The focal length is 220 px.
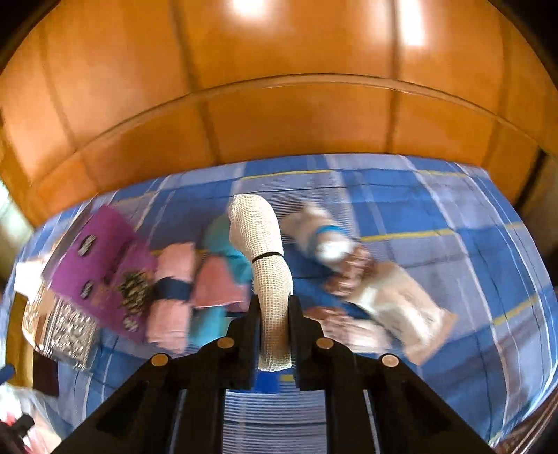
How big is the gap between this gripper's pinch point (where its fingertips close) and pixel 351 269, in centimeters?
8.8

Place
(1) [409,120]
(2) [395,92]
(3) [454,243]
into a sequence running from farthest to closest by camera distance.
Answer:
(1) [409,120], (2) [395,92], (3) [454,243]

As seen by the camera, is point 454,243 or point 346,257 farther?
point 454,243

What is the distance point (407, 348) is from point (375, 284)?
0.223 ft

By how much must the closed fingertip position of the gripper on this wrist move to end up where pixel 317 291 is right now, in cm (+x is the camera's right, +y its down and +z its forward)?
(4.4, 1.2, 8.6)

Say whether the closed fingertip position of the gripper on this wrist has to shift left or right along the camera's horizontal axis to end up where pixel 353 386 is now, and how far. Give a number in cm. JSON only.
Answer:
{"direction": "right", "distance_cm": 2.4}

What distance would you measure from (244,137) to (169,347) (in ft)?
1.224

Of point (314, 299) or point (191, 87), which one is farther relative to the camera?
point (191, 87)

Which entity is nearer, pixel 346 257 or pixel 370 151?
pixel 346 257

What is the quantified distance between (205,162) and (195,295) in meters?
0.323

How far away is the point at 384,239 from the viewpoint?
0.797 ft

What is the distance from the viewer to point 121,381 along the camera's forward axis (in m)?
0.164

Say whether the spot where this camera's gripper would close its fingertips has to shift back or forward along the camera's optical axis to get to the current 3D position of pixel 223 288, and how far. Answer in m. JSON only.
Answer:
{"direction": "forward", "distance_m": 0.064}

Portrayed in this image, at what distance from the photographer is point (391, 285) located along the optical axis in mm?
170

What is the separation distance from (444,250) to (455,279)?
0.043m

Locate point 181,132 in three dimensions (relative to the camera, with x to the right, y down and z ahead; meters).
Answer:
(-0.192, -0.230, 0.370)

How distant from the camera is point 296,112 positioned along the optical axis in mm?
337

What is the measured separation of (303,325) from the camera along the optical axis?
0.090m

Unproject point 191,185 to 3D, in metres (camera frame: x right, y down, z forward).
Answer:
(-0.151, -0.106, 0.364)

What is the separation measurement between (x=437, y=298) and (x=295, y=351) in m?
0.204

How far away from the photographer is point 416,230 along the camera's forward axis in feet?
0.801

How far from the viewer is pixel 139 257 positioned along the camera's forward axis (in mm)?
194

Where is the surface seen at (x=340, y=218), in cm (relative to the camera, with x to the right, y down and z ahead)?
(8.6, -3.3, 27.2)

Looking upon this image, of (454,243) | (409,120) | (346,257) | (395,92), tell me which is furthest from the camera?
(409,120)

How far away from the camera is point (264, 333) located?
97 millimetres

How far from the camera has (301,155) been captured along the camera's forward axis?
404 mm

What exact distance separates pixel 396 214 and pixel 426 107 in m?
0.277
